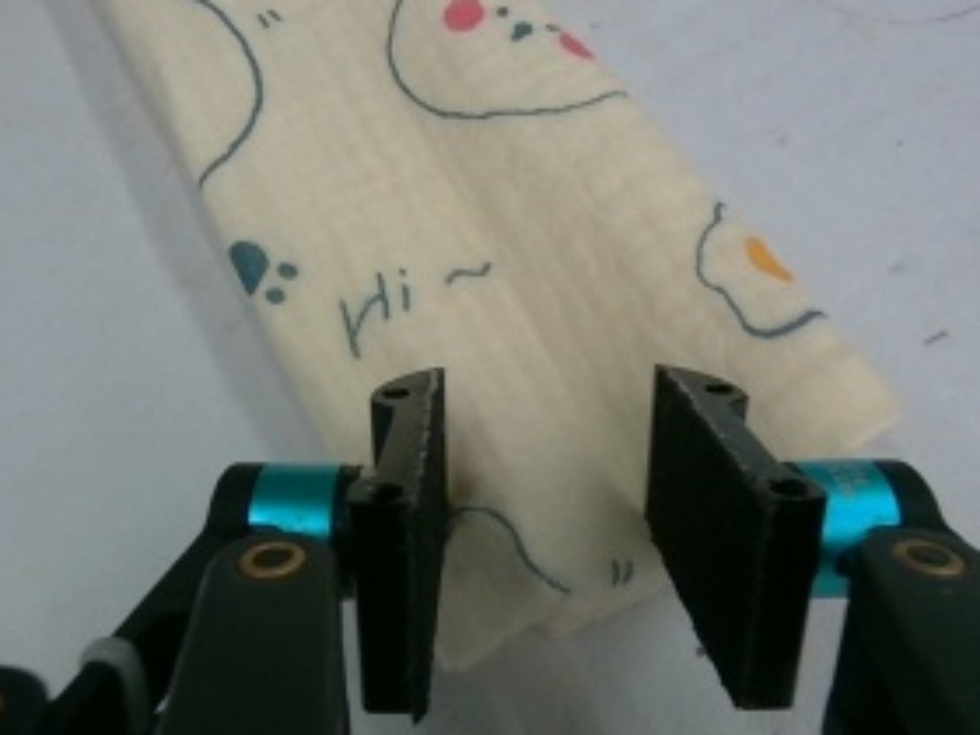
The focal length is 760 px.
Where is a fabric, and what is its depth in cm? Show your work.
Location: (474, 229)
Edge pixels: (275, 345), (658, 133)
Size in pixels = √((658 − 275)² + (345 − 133)²) = 438 px
Actual size ≈ 8.3 cm
Distance from the camera = focal length × actual size / size in pixels = 760 × 8.3 / 438 = 14.4 cm
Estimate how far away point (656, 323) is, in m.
0.120
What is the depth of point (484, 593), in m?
0.098
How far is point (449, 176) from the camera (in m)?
0.145
